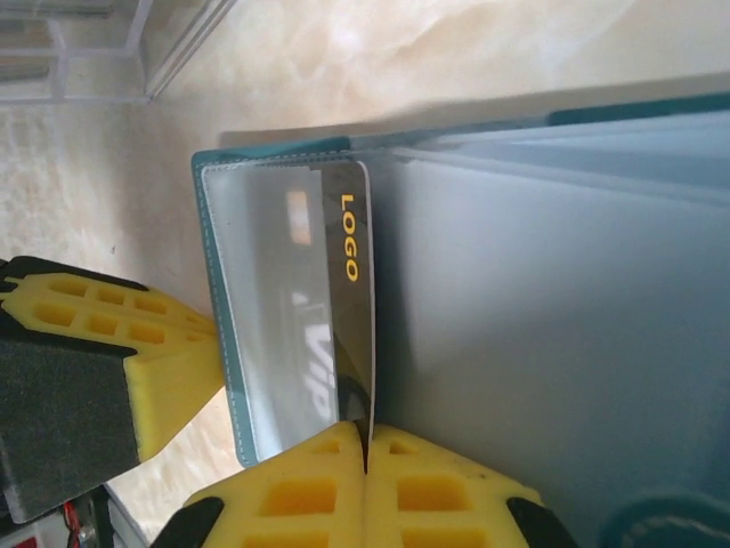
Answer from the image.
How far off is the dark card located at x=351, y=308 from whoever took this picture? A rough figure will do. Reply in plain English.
The dark card located at x=351, y=308 lies at roughly 9 centimetres from the camera.
